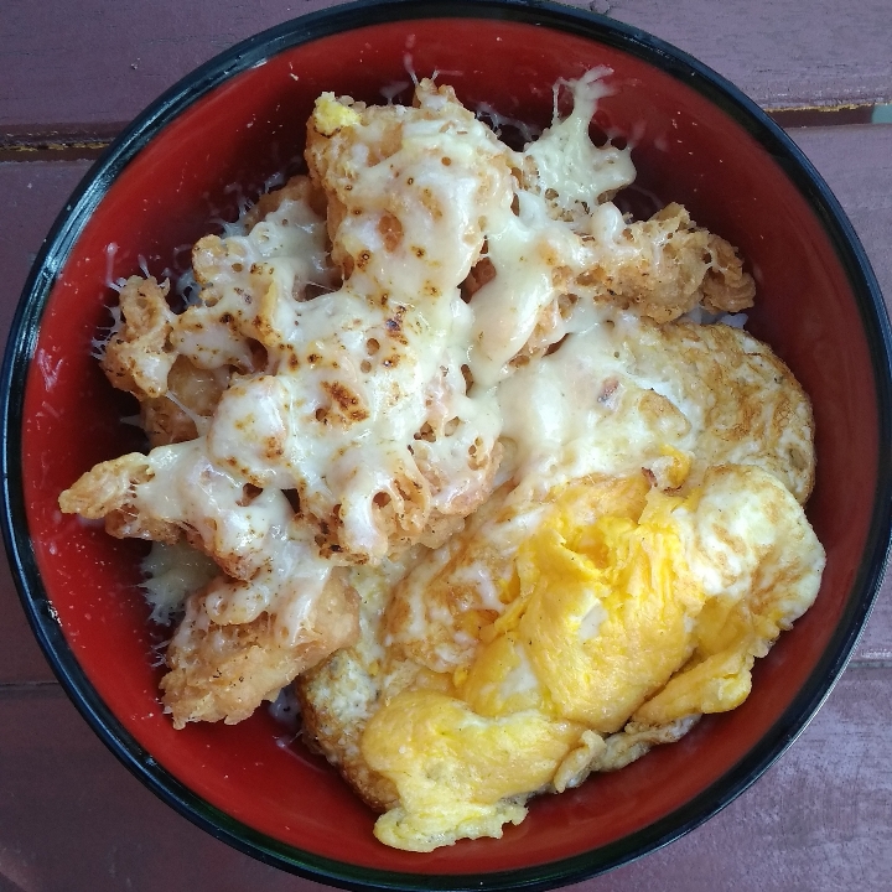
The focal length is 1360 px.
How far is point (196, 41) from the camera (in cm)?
27.3
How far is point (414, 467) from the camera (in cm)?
22.4
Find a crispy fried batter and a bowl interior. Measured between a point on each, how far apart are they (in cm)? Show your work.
Crispy fried batter: at (248, 655), depth ~ 23.2 cm
Bowl interior: at (214, 192), depth ~ 24.7 cm
Gap across the image ~ 8.2 cm
Depth gap = 24.7 - 23.2 = 1.5 cm
Straight-line distance = sqrt(gap across the image**2 + depth gap**2) = sqrt(8.2**2 + 1.5**2) = 8.3 cm
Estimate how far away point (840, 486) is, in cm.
24.0
